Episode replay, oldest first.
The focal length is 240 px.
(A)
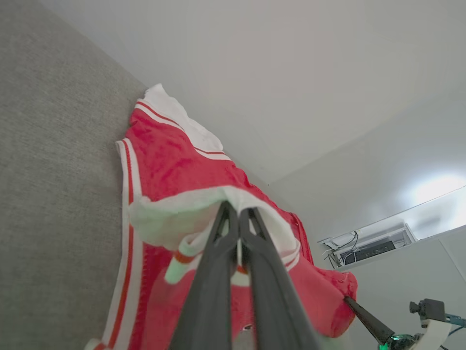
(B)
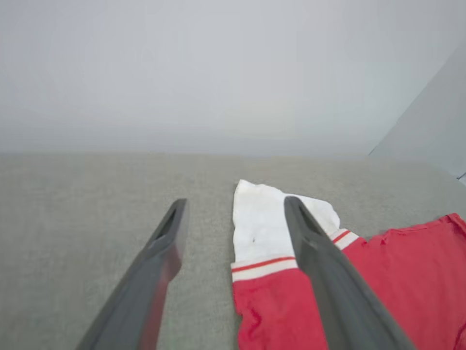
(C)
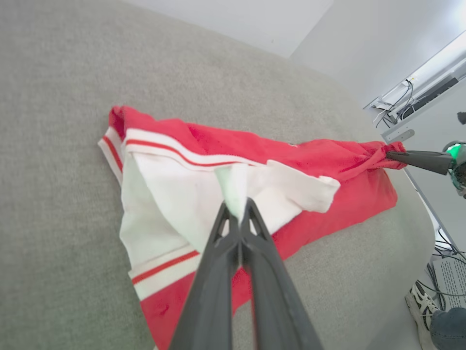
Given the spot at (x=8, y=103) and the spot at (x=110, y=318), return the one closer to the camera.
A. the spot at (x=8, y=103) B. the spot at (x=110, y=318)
B.
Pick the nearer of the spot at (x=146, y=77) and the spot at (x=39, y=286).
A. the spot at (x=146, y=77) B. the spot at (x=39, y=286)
B.
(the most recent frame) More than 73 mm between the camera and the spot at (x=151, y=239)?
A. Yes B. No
A.
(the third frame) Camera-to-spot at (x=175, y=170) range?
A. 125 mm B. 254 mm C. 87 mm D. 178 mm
D.
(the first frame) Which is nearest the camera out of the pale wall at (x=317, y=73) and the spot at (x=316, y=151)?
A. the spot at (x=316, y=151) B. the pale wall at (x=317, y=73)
B.
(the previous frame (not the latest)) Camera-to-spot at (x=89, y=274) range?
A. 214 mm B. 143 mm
A.
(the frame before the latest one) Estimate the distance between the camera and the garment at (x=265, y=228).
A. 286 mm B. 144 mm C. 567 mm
A.
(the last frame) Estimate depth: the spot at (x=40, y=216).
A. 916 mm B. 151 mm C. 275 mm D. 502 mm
B.
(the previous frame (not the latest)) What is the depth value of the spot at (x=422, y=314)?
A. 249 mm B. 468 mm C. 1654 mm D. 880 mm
A.
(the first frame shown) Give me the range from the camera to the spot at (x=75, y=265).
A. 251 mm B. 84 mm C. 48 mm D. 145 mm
D.
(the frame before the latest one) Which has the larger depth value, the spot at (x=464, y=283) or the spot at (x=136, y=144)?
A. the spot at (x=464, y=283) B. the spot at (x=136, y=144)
B.
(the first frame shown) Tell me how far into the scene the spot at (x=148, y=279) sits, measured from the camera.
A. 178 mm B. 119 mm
A.
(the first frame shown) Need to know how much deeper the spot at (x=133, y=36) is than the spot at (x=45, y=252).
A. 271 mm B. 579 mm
A.
